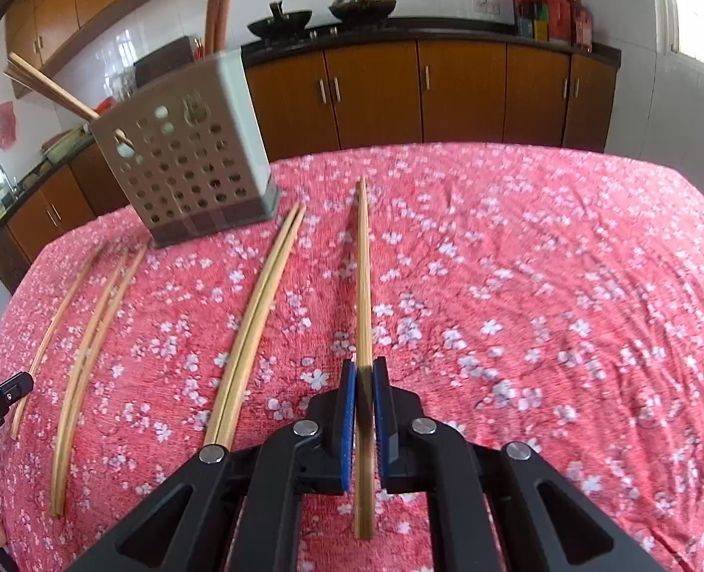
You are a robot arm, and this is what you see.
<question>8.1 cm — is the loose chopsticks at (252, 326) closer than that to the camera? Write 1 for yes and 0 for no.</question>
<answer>0</answer>
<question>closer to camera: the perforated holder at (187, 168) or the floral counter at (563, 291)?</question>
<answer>Closer: the floral counter</answer>
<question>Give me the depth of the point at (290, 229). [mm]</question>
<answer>221 mm, roughly.</answer>
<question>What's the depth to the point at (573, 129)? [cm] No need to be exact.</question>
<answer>It's 112 cm away.</answer>
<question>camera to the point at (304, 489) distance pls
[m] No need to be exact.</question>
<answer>Depth: 0.06 m.</answer>
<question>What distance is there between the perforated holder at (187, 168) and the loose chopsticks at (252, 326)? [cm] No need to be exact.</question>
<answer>It comes to 14 cm.</answer>
